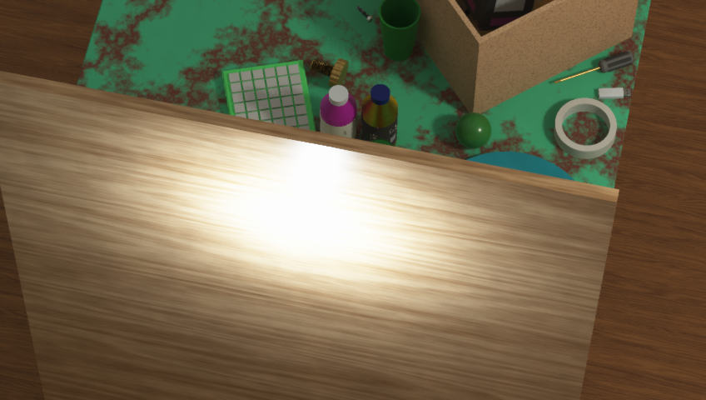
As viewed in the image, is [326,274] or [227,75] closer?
[326,274]

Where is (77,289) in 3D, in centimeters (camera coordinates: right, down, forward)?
(-42.8, 13.9, 437.0)

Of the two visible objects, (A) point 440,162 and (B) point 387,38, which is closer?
(A) point 440,162

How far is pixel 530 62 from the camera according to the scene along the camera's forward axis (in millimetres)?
4407

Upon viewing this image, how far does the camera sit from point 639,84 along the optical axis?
5459 millimetres

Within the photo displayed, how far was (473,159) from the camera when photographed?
4.40m

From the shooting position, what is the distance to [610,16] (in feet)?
14.52

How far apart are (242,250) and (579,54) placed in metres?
0.70

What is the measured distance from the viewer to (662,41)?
18.069 feet

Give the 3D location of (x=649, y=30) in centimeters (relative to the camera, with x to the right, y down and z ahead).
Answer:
(58.1, -33.2, 551.9)

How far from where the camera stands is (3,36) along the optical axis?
216.53 inches

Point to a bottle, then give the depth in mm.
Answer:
[338,112], 4333 mm

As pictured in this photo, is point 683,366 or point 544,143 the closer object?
point 544,143

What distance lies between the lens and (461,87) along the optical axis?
14.546 feet

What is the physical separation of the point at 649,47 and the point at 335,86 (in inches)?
52.28

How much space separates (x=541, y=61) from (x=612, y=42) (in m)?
0.15

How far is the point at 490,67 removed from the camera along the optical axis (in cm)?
434.6

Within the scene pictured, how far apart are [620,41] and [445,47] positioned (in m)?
0.30
